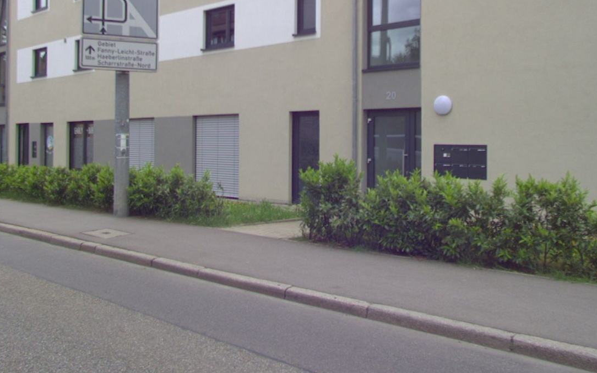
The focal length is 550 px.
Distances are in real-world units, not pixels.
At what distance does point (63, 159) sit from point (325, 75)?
13.3 meters

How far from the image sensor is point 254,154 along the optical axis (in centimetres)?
1538

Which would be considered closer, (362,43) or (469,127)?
(469,127)

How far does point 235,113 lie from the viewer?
51.7 feet

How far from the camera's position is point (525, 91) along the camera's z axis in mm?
10867

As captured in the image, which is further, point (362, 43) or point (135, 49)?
point (362, 43)

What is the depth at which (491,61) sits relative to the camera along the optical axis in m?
11.2

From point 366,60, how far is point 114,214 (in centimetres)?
671

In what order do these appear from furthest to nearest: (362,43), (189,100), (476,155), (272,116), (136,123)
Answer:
(136,123)
(189,100)
(272,116)
(362,43)
(476,155)

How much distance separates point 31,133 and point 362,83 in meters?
17.0

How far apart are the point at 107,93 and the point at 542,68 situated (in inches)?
590

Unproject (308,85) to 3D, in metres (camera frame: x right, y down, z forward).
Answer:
(0.27, -2.53, 14.06)

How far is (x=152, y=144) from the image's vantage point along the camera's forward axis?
726 inches

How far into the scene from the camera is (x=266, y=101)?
49.2 feet

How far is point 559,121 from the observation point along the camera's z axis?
10.6 metres

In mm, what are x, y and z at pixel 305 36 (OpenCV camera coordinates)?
(190, -3769, 13916)

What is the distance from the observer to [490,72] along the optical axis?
36.9 ft

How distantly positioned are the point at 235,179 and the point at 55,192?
201 inches

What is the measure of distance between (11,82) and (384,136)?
64.4 ft

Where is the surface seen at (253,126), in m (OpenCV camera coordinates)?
(-1.26, -1.64, 15.33)

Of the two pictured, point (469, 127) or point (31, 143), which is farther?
point (31, 143)

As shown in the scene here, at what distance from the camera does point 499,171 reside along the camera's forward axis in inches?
445

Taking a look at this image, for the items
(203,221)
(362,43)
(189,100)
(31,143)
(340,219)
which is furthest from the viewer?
(31,143)
